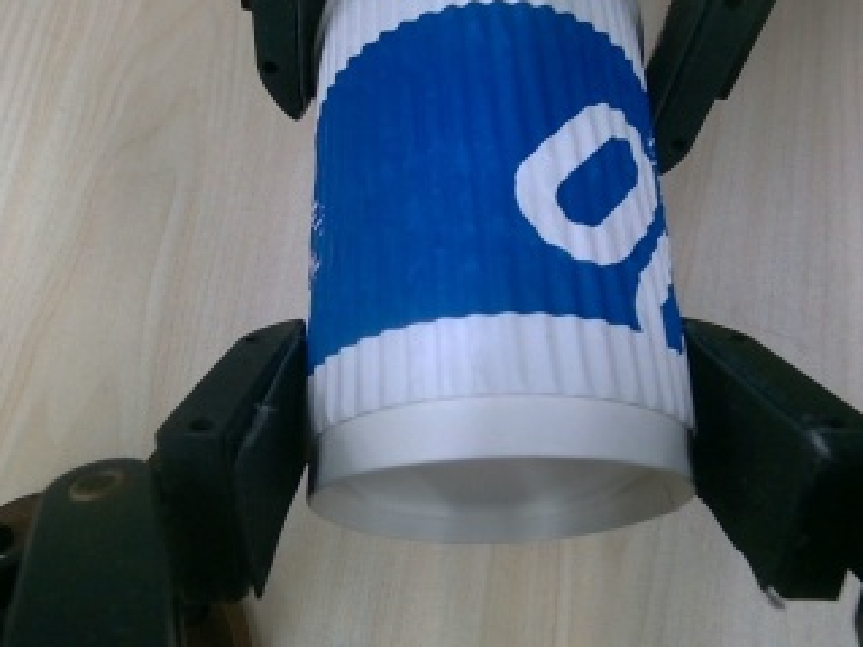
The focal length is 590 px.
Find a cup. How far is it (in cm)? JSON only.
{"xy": [501, 396], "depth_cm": 6.5}
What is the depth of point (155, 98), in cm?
20.9
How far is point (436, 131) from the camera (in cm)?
7.5
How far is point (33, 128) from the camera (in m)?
0.21
